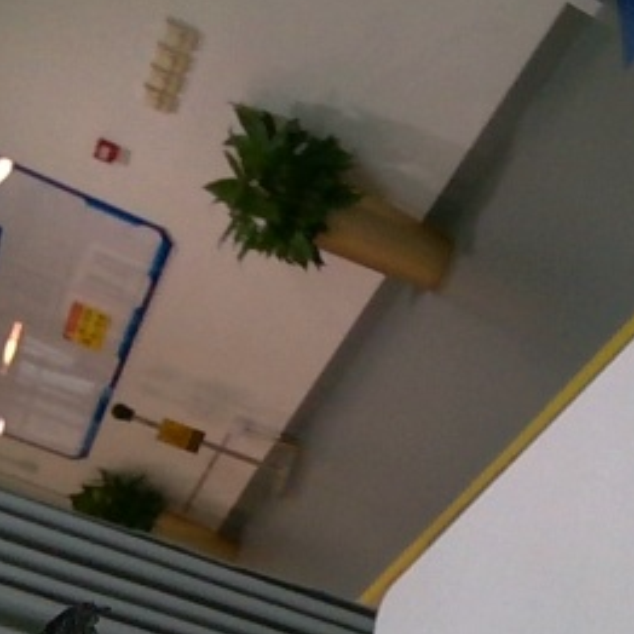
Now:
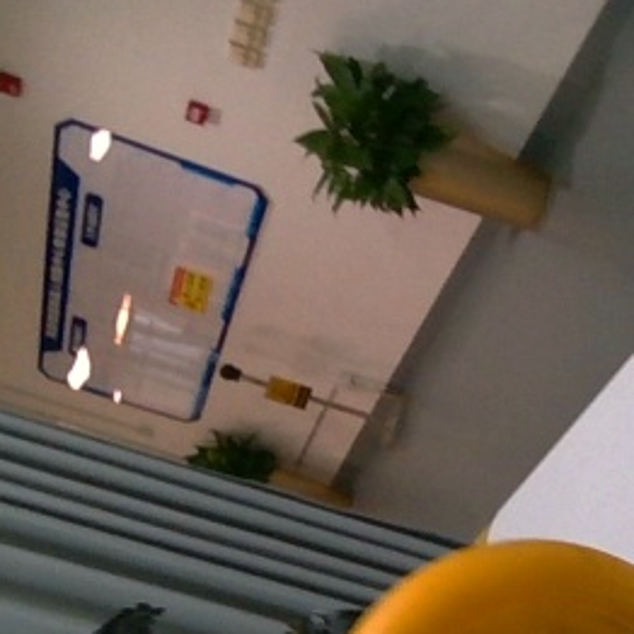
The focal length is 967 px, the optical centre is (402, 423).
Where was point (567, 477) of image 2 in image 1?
[457, 560]
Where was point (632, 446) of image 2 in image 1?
[519, 537]
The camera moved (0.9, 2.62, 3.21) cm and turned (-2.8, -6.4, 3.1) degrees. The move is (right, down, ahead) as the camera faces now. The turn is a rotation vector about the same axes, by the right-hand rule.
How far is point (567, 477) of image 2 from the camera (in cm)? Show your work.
Same point in image 1: (457, 560)
Lens distortion: small
With the camera's turn undone = (457, 560) rotated by (2.8, 6.4, -3.1) degrees = (572, 507)
Disparity in y = 507 - 477 = 30 px
Pixels from centre = 507 - 423 = 84 px
Depth = (focal length × move down - pixels from centre × move ahead) / disparity = (967 × 2.62 - 84 × 3.21) / 30 = (2533.54 - 269.64) / 30 = 2263.9 / 30 = 75.5 cm
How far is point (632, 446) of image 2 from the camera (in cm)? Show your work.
Same point in image 1: (519, 537)
Lens distortion: small
With the camera's turn undone = (519, 537) rotated by (2.8, 6.4, -3.1) degrees = (635, 482)
Disparity in y = 482 - 446 = 36 px
Pixels from centre = 482 - 423 = 59 px
Depth = (focal length × move down - pixels from centre × move ahead) / disparity = (967 × 2.62 - 59 × 3.21) / 36 = (2533.54 - 189.39) / 36 = 2344.15 / 36 = 65.1 cm
